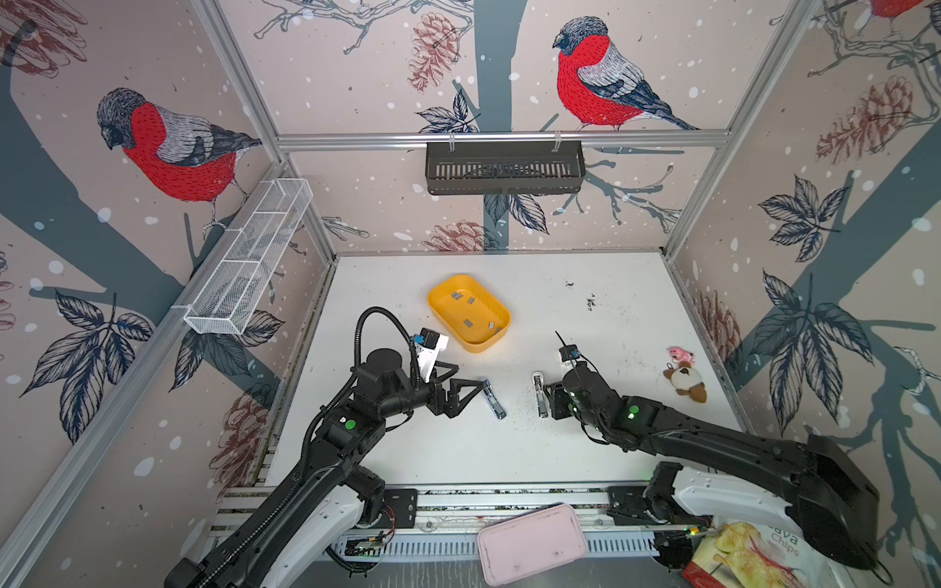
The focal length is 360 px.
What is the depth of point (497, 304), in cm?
102.5
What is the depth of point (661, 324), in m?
1.03
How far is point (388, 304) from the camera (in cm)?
110.6
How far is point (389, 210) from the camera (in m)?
1.16
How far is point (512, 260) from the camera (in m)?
1.26
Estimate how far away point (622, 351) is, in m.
1.00
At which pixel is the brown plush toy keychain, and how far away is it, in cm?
(680, 371), 91.9 cm
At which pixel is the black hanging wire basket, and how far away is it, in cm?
(482, 169), 107.4 cm
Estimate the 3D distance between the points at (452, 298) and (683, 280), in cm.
78.0
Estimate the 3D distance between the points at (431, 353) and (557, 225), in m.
0.73
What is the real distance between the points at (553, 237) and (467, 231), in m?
0.30
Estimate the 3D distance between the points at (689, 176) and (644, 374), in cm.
59.9
